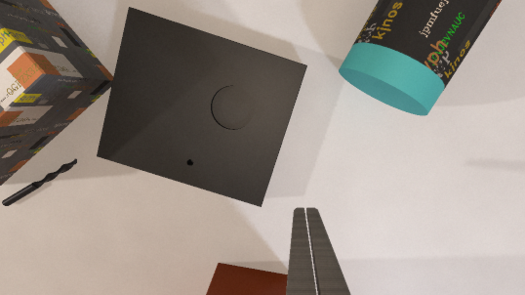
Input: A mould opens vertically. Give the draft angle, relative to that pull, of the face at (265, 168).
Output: 90°
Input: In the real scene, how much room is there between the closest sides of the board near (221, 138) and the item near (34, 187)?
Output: 0.025 meters
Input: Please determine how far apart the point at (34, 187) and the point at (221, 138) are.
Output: 0.142 meters
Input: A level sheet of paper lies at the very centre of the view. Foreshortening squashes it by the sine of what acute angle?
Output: 79°
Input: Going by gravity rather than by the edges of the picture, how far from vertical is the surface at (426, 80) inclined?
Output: 73°
